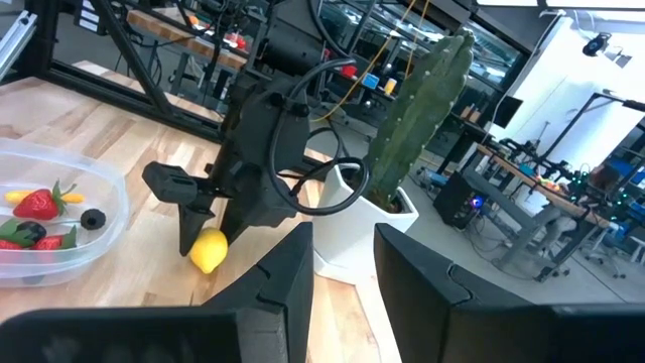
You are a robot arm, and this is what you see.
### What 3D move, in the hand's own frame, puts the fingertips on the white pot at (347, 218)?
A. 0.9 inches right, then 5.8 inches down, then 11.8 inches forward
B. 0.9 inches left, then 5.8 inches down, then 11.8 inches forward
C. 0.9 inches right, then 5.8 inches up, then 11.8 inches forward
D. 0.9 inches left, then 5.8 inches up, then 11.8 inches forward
A

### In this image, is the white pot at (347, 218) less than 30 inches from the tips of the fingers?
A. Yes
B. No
A

